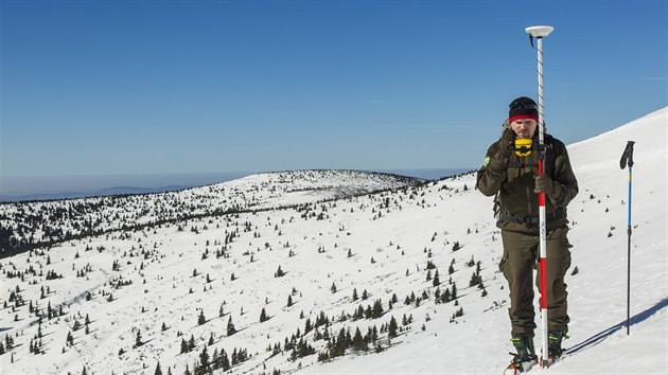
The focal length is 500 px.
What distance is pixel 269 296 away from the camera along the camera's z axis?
21656 mm

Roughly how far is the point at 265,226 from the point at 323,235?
7.32 meters

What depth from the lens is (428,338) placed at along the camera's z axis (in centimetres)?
940

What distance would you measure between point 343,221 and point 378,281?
14257mm

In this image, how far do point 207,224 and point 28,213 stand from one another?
5071 cm

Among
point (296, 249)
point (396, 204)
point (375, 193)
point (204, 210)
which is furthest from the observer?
point (204, 210)

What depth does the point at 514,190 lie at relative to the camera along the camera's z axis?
208 inches

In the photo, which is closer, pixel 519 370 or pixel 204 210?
pixel 519 370

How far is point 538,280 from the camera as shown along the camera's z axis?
5.41m

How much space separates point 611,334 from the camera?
582 cm

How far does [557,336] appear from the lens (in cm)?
532

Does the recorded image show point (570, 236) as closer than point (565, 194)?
No

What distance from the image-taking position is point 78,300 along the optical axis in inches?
1019

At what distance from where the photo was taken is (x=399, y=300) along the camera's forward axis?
15742 millimetres

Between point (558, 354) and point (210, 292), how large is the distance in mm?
20483

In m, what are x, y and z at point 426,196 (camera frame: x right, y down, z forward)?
(6.82, 0.66, 36.50)

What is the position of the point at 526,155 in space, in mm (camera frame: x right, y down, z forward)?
(1939, -326, 5004)

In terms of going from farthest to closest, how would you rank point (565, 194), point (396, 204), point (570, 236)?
point (396, 204) → point (570, 236) → point (565, 194)

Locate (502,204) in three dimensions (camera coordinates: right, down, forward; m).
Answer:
(1.83, 0.19, 5.41)

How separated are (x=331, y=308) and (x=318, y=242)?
1210 centimetres

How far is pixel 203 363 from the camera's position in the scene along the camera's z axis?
47.3 feet

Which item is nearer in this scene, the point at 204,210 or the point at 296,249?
the point at 296,249

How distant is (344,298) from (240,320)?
420 centimetres
